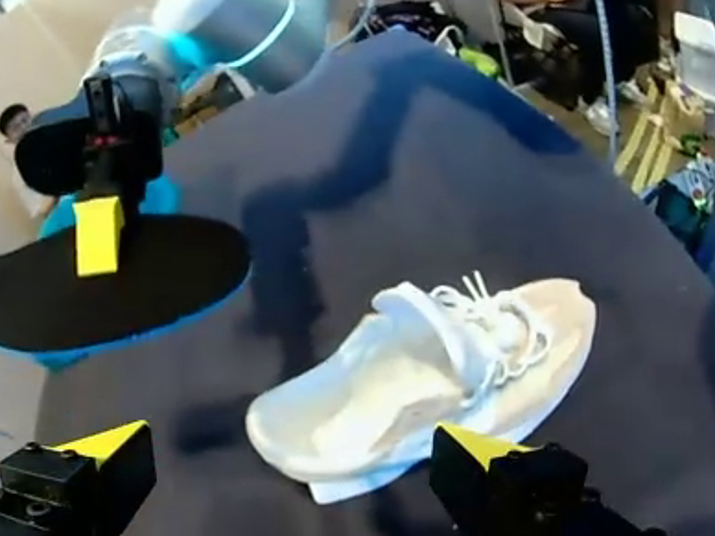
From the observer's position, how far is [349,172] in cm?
57.7

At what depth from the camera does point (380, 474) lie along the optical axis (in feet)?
0.947

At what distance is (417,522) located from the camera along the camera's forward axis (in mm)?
265

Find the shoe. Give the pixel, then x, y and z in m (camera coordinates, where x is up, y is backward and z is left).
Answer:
(426, 372), at (-0.087, -0.316, -0.060)

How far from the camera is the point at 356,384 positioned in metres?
0.297

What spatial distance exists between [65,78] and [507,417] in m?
2.928

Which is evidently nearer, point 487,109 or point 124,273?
point 124,273

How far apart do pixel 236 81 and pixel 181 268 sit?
76.80 inches

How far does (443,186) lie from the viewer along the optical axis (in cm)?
48.6

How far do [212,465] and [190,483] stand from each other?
36 mm

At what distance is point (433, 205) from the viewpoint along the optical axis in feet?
1.552

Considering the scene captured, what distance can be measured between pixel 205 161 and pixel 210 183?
11.5cm

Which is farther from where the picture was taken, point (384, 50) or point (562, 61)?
point (562, 61)

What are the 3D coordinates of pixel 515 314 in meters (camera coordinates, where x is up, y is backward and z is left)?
(-0.032, -0.264, -0.114)

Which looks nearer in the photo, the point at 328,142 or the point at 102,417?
the point at 102,417

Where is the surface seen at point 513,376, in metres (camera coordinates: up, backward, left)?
(-0.076, -0.258, -0.114)

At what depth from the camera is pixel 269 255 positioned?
0.525 meters

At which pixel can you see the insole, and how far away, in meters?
[59,290], 0.150 meters

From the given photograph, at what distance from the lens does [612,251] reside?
1.133 ft
